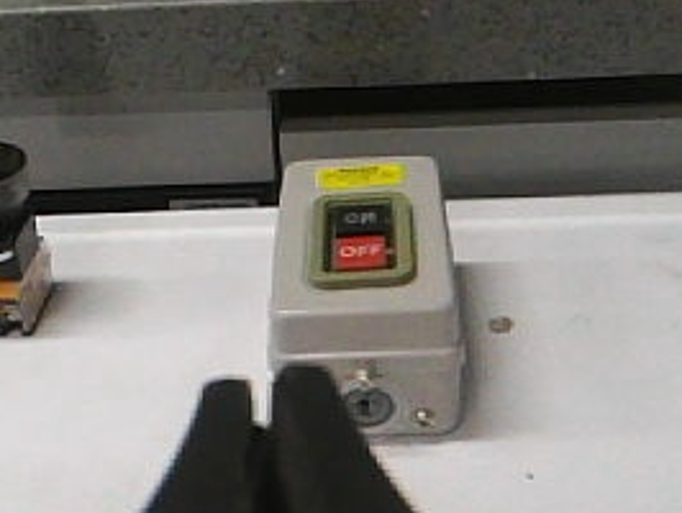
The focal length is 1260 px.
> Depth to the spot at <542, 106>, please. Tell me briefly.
The distance between the lens and the spot at <542, 106> is 51.4 cm.
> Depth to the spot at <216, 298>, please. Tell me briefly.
The distance between the lens and the spot at <216, 298> is 47.8 cm.
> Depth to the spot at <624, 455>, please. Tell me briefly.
The distance between the lens and the spot at <624, 455> is 39.4 cm.
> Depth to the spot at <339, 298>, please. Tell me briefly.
The distance between the lens and the spot at <339, 298> is 38.5 cm.
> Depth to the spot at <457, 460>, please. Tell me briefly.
The distance between the lens and the spot at <457, 460> is 39.5 cm.
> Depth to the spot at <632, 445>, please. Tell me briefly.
The distance between the lens and the spot at <632, 445> is 39.8 cm.
